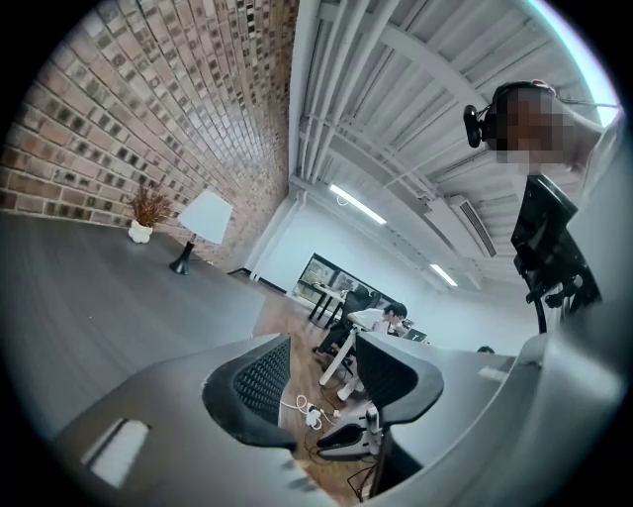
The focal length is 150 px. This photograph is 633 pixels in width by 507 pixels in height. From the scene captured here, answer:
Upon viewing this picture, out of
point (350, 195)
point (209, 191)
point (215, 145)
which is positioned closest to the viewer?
point (209, 191)

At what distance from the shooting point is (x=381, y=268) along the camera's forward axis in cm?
415.3

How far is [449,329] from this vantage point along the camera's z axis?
3.020 m

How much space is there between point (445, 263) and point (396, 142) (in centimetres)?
328.6

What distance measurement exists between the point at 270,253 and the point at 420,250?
3863mm

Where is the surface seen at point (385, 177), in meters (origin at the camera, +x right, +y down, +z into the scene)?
(0.996, -1.190, 2.027)

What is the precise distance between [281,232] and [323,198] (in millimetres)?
1283

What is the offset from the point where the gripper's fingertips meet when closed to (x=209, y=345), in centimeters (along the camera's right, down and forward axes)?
(-29.5, 17.9, 19.3)

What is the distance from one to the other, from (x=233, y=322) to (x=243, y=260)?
3.247 m

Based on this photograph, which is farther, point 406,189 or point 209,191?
point 406,189

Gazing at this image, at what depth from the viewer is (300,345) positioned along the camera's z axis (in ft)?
6.302

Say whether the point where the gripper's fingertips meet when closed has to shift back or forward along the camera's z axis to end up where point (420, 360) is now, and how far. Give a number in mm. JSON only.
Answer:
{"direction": "back", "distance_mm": 52}

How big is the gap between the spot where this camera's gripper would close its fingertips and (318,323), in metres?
3.318

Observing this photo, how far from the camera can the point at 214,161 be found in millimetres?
885

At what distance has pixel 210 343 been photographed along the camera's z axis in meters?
0.311

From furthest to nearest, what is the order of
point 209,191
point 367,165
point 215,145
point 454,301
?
point 454,301
point 367,165
point 215,145
point 209,191

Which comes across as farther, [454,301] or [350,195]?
[454,301]

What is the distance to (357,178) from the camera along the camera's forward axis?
269.8cm

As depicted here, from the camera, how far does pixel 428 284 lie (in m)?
4.282

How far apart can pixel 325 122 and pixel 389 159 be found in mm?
892

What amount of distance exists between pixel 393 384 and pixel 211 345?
1.435ft

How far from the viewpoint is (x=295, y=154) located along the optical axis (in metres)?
2.367

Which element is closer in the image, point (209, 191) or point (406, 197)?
point (209, 191)

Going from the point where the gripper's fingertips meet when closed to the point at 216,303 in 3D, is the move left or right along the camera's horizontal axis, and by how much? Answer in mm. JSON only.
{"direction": "left", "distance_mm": 409}

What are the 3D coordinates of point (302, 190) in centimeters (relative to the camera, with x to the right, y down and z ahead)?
(-39.6, -147.2, 320.6)

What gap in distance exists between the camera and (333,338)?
1.731 meters

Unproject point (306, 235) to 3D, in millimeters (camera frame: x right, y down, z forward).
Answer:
(-344, -524, 3756)
